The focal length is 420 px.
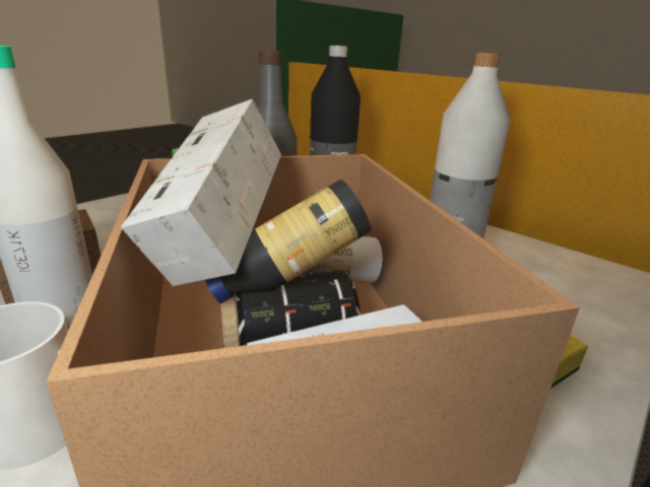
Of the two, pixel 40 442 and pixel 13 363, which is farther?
pixel 40 442

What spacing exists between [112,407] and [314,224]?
0.714ft

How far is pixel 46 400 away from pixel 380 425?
26.1cm

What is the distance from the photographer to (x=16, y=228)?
39.7cm

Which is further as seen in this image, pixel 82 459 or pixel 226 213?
pixel 226 213

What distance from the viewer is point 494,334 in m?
0.259

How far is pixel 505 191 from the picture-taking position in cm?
87.2

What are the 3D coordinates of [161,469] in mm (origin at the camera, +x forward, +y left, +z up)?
(235, 90, -125)

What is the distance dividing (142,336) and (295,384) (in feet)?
0.753

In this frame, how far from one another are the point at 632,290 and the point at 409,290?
0.391 metres

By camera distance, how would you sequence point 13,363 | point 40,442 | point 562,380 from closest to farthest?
1. point 13,363
2. point 40,442
3. point 562,380

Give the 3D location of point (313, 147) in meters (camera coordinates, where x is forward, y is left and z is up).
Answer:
(0.766, 0.021, 0.174)

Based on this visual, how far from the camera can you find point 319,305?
0.417 metres

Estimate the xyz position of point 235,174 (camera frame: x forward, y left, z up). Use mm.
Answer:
(384, 81, 63)

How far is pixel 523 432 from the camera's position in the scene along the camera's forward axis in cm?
31.4

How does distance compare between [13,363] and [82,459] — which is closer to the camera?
[82,459]

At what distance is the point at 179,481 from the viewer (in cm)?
24.2

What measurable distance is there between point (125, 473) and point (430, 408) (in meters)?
0.182

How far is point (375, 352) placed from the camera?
0.785ft

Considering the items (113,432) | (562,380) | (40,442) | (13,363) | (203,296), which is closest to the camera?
(113,432)

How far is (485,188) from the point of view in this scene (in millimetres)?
582

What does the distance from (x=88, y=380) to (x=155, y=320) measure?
30.7 cm

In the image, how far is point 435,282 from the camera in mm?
431
